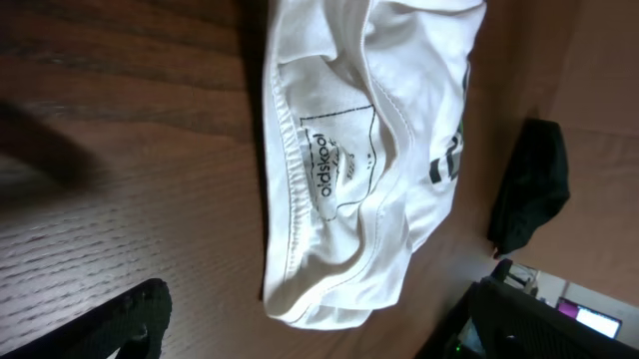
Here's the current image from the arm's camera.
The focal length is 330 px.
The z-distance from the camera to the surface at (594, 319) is 2.287 meters.
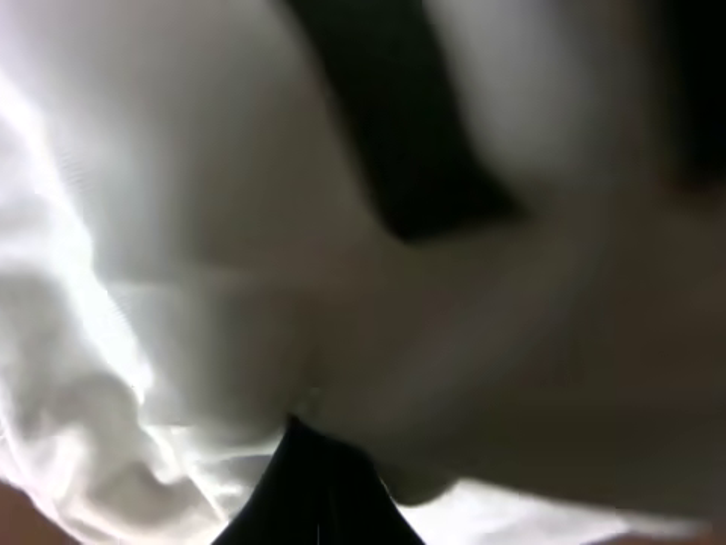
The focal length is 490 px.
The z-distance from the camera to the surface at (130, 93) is 0.096 meters.
